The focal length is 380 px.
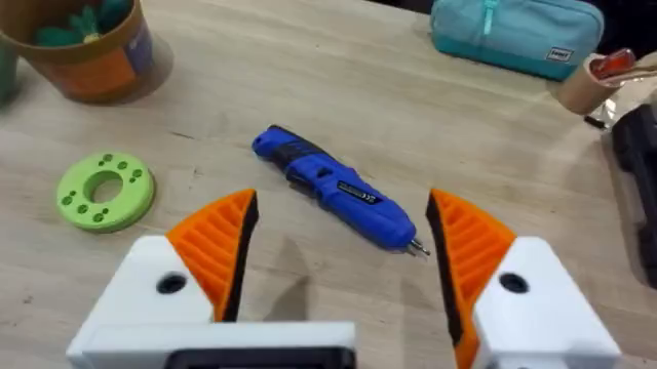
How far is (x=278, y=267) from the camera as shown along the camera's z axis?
0.397 m

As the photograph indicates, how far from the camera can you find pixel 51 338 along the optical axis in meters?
0.370

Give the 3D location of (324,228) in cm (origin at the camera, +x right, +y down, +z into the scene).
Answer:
(-0.9, 5.5, 41.8)

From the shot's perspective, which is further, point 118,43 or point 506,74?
point 506,74

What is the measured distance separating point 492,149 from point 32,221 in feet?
1.789

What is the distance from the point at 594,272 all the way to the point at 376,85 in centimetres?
33.8

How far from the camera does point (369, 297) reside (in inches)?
14.95

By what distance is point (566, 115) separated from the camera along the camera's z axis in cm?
53.4

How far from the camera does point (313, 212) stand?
42.5 cm

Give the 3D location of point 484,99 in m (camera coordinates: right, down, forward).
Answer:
(0.206, -0.108, 0.512)

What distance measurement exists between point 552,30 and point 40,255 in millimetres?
632

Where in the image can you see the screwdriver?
(339, 190)

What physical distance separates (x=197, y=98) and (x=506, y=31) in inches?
15.04

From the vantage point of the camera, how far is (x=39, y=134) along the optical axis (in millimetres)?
397

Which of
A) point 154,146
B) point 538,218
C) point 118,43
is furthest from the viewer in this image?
point 538,218

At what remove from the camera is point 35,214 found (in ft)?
1.276

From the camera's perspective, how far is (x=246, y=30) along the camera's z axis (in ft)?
1.489

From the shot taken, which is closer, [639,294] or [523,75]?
[639,294]
